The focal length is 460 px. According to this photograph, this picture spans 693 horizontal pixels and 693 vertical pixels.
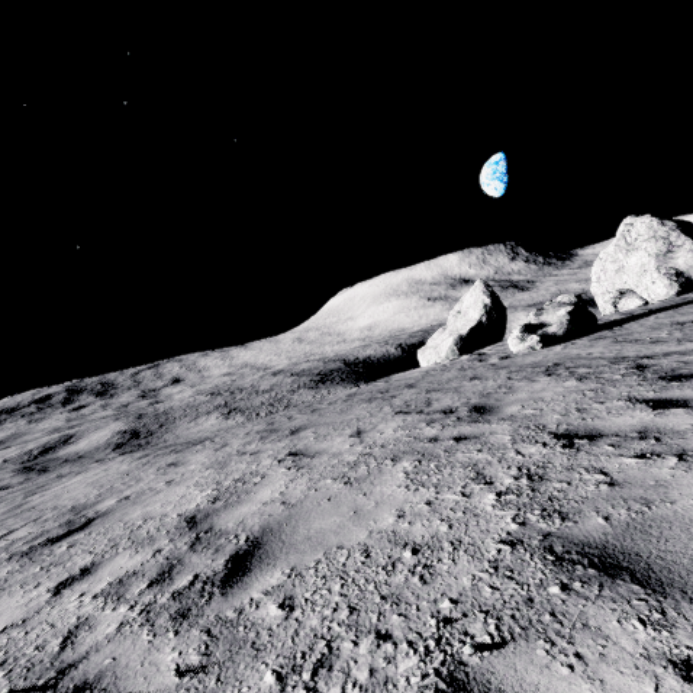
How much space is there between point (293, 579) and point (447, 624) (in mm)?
1207

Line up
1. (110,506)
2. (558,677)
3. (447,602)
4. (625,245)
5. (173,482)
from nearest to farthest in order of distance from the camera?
1. (558,677)
2. (447,602)
3. (110,506)
4. (173,482)
5. (625,245)

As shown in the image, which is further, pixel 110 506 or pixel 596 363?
pixel 596 363

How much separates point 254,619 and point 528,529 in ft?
5.54

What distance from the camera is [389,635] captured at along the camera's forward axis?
88.7 inches

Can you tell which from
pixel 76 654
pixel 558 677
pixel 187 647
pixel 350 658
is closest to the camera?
pixel 558 677

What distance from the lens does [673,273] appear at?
25.9 m

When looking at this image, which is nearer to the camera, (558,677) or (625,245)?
(558,677)

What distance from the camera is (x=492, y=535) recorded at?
2.92 m

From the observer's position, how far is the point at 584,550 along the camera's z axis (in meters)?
2.49

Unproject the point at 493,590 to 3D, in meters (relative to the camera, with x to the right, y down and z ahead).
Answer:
(0.72, 1.20, 2.36)

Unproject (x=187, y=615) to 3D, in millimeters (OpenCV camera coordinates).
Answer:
(-1002, 1689, 2990)

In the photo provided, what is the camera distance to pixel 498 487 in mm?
3649

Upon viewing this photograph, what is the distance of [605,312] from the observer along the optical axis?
28.0m

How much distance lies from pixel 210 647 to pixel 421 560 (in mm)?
1257

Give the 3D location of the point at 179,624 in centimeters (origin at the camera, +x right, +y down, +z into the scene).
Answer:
(-103, 170, 291)

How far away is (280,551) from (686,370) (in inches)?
208

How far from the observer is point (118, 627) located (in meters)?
3.11

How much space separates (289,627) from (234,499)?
124 inches

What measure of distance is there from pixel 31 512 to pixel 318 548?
27.1ft

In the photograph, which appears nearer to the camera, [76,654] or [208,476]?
[76,654]

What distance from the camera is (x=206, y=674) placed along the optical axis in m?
2.34

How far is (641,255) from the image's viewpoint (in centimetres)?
2740
